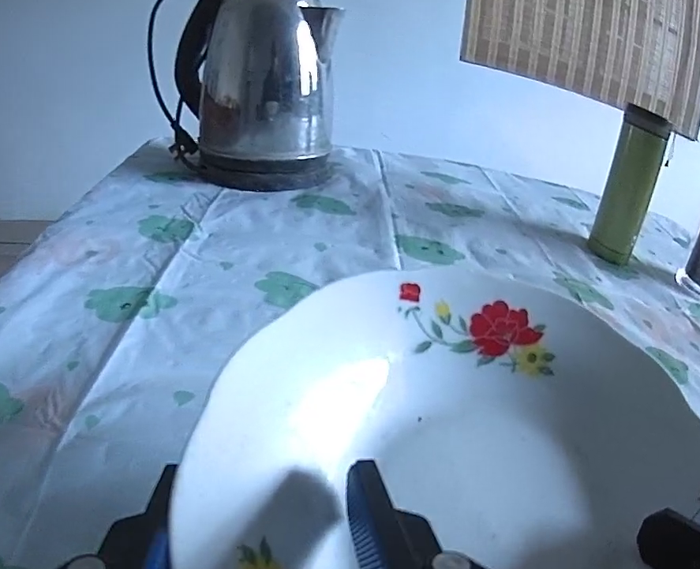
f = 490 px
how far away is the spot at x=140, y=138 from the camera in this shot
175.7 centimetres.
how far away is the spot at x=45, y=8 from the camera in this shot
142.1 centimetres.
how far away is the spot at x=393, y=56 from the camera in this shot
163.7 centimetres.
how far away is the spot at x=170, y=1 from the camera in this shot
148.0 centimetres.
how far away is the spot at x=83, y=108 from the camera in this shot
166.7 centimetres.
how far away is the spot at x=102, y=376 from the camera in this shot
24.1 centimetres.
